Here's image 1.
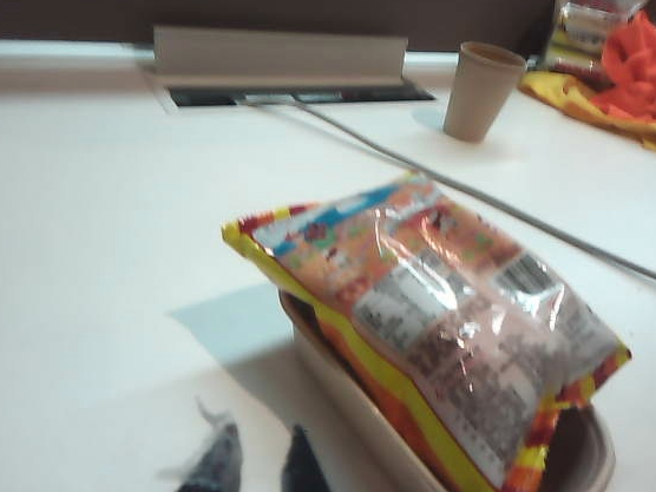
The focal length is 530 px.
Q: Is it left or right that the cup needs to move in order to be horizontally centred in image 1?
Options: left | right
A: left
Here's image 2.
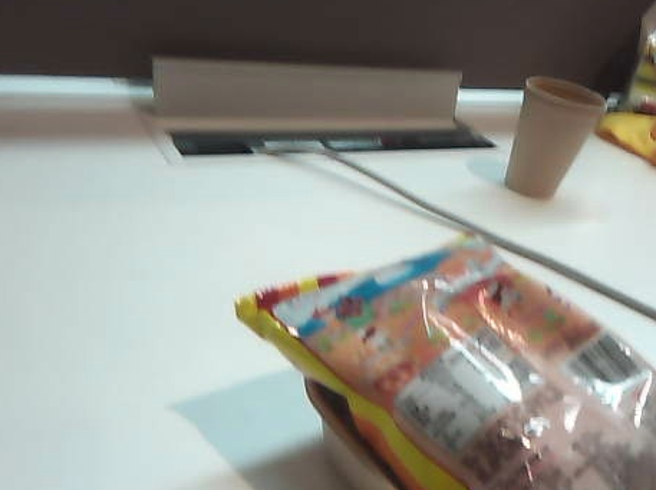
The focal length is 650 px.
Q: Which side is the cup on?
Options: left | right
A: right
